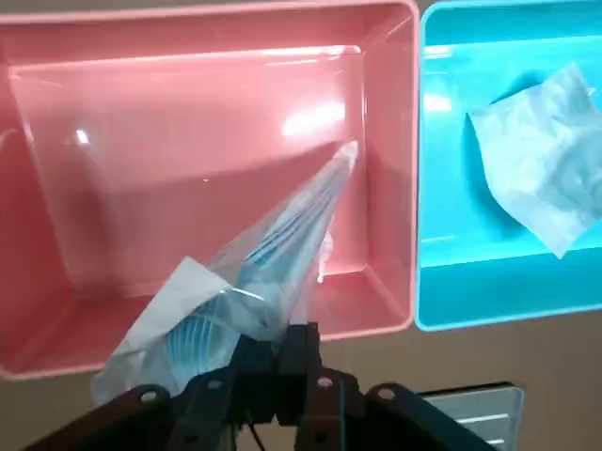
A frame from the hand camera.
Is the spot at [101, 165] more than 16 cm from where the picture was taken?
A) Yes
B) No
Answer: A
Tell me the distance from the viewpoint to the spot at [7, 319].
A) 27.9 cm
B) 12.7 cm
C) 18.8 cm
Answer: A
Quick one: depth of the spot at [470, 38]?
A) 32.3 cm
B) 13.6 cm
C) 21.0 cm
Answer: A
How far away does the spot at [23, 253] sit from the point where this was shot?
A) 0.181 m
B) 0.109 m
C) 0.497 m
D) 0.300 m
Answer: D
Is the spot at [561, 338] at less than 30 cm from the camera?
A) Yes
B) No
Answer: B
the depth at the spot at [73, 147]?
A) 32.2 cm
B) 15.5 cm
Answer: A
